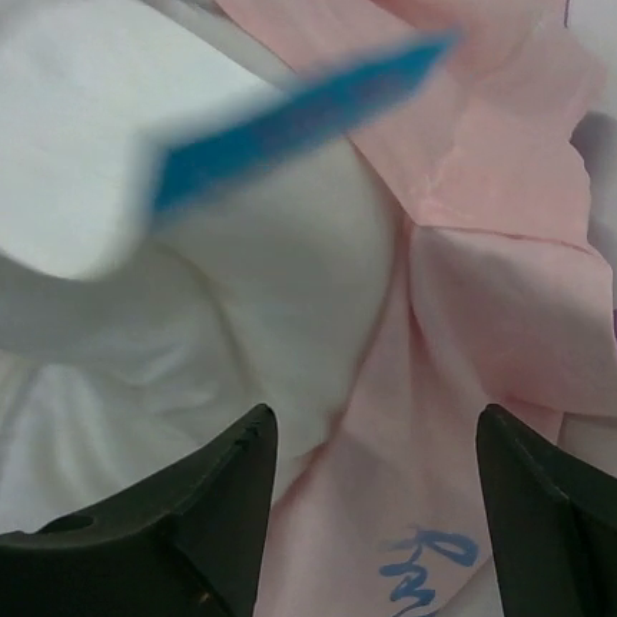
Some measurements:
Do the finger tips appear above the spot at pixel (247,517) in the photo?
Yes.
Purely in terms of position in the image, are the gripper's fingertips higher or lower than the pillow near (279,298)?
In the image, the gripper's fingertips appear lower than the pillow near (279,298).
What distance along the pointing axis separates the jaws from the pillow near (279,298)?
Looking down the gripper's axis, the fingertips are behind the pillow near (279,298) by 0.051 m.
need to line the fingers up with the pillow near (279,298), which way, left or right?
The pillow near (279,298) lies to the gripper's left.
